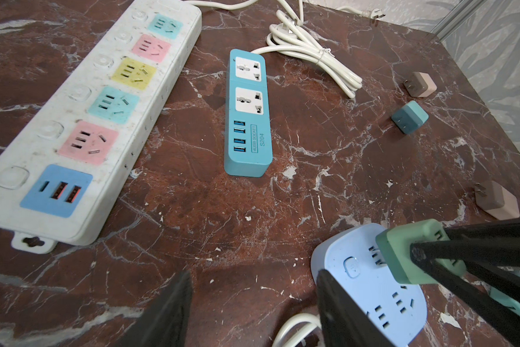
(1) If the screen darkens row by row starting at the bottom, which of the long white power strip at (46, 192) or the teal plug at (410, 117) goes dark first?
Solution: The long white power strip
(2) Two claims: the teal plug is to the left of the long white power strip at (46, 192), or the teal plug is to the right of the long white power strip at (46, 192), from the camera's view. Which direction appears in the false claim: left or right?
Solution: Left
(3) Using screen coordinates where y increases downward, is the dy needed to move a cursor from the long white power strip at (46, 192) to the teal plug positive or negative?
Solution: Negative
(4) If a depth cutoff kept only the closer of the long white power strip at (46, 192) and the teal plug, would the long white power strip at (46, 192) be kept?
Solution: Yes
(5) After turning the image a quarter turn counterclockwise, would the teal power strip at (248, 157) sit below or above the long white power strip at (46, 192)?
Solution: Above
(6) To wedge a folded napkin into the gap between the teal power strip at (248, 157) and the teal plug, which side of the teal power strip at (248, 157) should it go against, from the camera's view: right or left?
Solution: Right
